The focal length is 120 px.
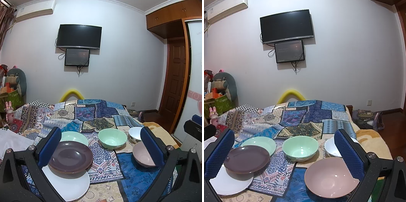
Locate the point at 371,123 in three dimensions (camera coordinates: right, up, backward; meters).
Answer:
(0.897, -0.302, -1.392)

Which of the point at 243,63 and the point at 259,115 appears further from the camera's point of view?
the point at 243,63

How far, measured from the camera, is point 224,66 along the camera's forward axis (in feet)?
5.293

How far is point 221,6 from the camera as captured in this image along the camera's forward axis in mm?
1143

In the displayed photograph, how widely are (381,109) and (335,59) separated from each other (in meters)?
1.225

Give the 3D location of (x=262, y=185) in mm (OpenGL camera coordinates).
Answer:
(-121, -276, -292)

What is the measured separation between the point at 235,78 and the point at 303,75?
1114 millimetres

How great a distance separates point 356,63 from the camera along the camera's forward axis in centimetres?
160.5

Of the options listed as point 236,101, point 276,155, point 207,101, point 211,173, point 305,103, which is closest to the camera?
point 211,173

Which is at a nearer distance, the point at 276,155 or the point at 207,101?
the point at 276,155

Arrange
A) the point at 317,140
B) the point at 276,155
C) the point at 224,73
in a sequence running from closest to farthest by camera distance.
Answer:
the point at 276,155, the point at 317,140, the point at 224,73

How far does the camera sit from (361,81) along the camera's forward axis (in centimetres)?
168.7

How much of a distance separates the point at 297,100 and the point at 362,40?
4.532 ft

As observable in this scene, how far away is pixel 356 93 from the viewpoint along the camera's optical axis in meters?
1.748

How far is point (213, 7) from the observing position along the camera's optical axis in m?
1.126

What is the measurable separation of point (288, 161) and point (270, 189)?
147mm

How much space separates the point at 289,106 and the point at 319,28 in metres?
1.207

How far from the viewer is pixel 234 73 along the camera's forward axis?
5.436 feet

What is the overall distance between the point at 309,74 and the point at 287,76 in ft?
1.076

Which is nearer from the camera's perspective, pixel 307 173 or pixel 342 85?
pixel 307 173

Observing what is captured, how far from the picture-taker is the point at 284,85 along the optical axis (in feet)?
5.633

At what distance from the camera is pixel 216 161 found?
0.209 feet

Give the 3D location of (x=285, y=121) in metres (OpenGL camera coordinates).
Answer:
(-0.130, -0.139, -0.772)
